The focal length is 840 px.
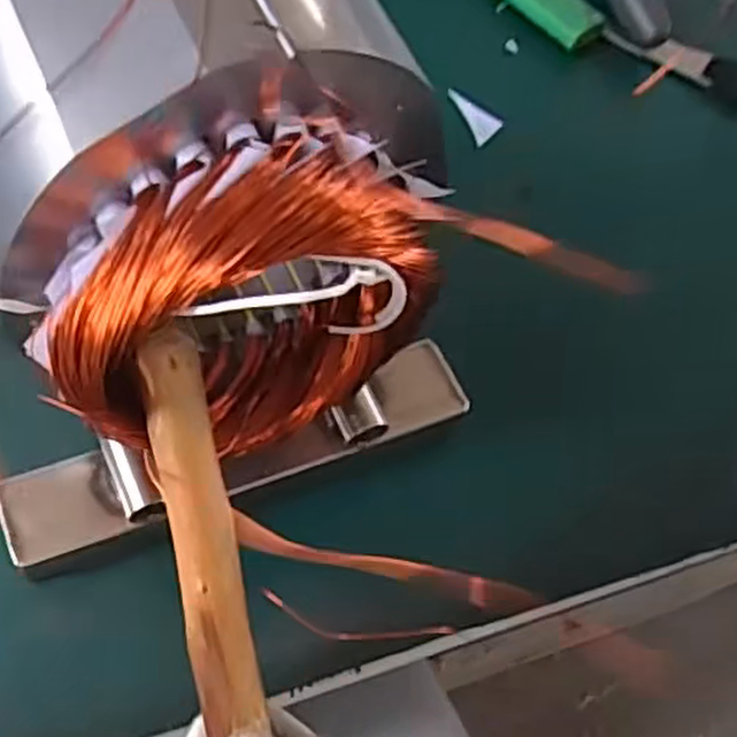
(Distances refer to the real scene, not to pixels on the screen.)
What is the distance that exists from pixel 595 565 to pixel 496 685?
69.9cm

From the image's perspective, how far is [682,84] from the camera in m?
0.518

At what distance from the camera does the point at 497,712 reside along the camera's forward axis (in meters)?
1.009

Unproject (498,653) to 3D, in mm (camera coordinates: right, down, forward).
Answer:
(103, 240, 705)

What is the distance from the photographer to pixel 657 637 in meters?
1.090

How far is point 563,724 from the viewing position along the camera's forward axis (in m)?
1.007

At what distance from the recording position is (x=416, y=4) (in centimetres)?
52.4

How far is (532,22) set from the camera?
20.29 inches

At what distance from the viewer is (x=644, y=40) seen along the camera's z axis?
1.686 ft

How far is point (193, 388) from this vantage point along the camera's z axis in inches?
10.44

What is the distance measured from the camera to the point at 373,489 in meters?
0.396

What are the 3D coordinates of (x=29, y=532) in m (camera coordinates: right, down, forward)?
(-0.132, 0.064, 0.304)

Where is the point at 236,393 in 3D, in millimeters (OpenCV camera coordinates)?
(-49, 11, 304)
